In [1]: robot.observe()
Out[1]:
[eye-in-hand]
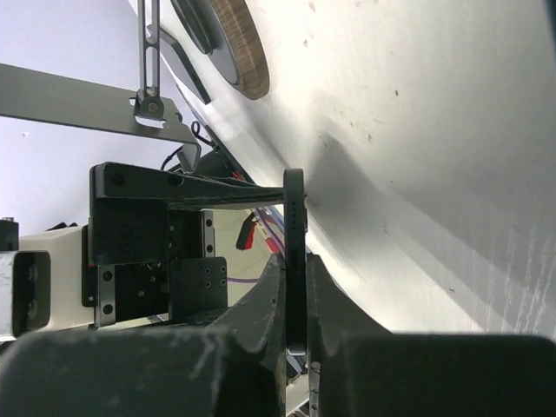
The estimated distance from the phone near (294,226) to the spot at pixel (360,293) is 176 mm.
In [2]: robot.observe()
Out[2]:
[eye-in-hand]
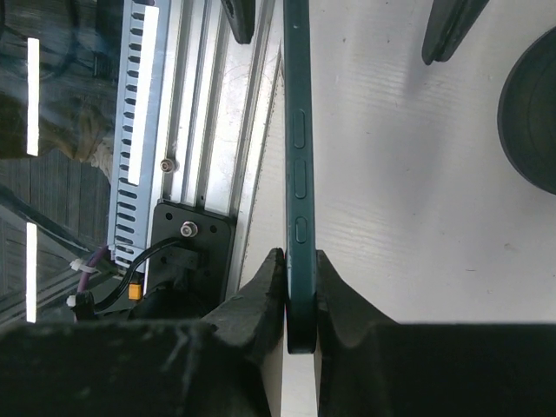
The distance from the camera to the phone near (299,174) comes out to 107 mm.
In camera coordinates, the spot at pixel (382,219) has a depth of 271 mm.
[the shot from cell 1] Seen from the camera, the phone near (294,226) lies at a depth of 137 mm.
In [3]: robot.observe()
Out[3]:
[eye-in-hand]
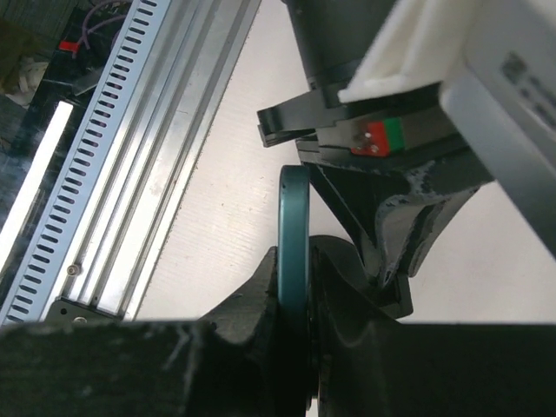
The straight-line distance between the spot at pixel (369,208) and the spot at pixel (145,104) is 328 mm.
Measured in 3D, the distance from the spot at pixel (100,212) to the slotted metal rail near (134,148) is 76 mm.
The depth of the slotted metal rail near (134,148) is 406 mm.
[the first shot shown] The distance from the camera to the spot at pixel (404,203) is 120 mm.
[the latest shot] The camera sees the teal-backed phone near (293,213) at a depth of 96 mm.
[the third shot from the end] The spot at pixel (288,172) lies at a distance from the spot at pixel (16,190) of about 887 mm.
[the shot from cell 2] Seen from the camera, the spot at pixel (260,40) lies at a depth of 269 mm.
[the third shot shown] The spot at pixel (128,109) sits 409 mm from the camera.
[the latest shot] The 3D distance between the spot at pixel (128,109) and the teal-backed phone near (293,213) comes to 369 mm.
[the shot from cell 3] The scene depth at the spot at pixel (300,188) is 98 mm.
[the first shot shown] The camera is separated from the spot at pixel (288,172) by 145 mm.
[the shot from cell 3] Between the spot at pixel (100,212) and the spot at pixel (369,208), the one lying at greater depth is the spot at pixel (100,212).
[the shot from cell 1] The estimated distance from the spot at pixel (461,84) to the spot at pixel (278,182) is 279 mm.
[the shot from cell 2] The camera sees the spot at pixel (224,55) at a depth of 279 mm.
